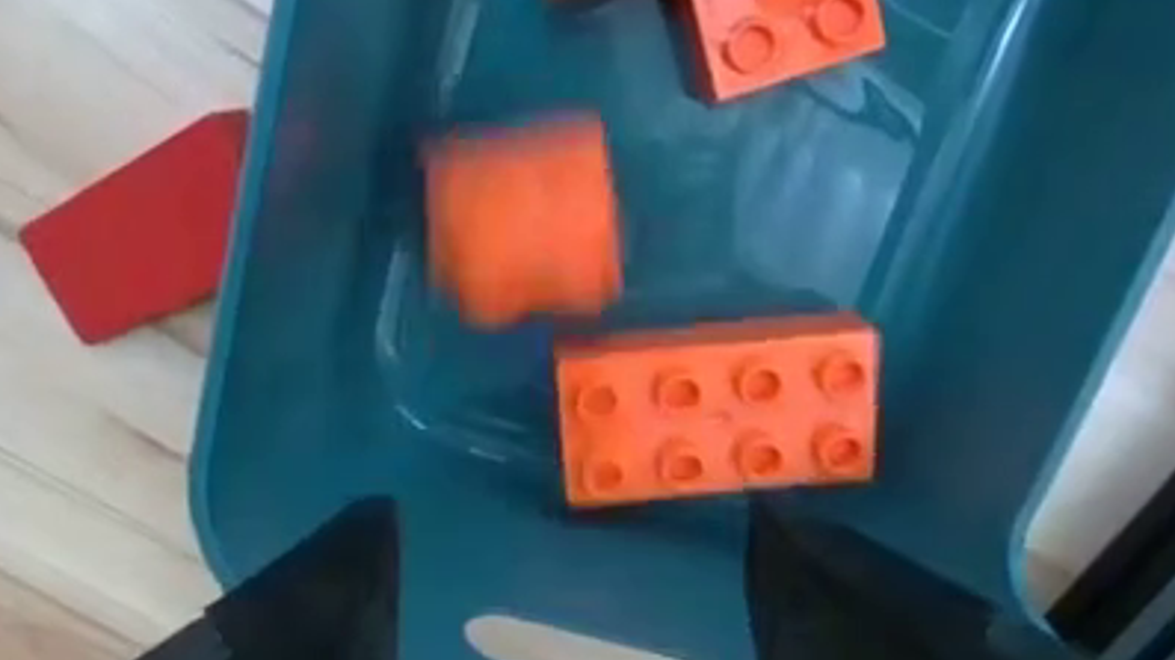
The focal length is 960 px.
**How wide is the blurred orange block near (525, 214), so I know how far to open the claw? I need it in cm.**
Somewhere near 3.5 cm.

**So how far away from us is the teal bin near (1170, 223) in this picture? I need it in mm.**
It's 154 mm away.

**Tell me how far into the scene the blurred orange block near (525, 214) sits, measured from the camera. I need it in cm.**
Looks like 17.2 cm.

